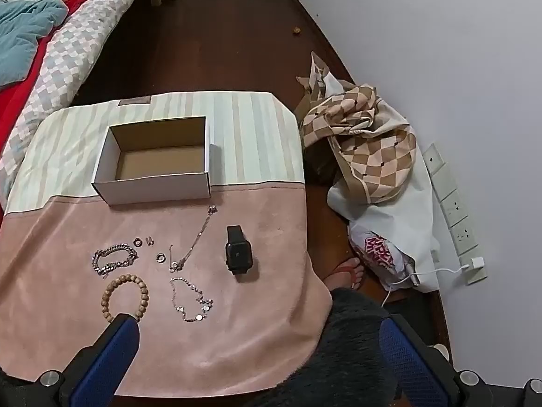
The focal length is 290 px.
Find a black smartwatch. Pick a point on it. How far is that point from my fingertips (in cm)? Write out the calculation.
Where the fingertips would meet: at (261, 313), depth ≈ 12.9 cm
Black smartwatch: at (239, 259), depth ≈ 37.4 cm
Forward = object depth - fingertip depth = 37.4 - 12.9 = 24.5 cm
Right of the fingertips ≈ -2.7 cm
Down from the fingertips ≈ -0.4 cm
Total distance = sqrt(forward^2 + right^2 + down^2) = sqrt(24.5^2 + (-2.7)^2 + (-0.4)^2) = 24.7 cm
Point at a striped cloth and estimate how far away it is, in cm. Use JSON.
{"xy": [255, 141], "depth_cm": 51.0}
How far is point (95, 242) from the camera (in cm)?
40.9
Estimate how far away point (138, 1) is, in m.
1.636
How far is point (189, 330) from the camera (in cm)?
37.2
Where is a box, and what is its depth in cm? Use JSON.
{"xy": [159, 160], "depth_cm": 47.7}
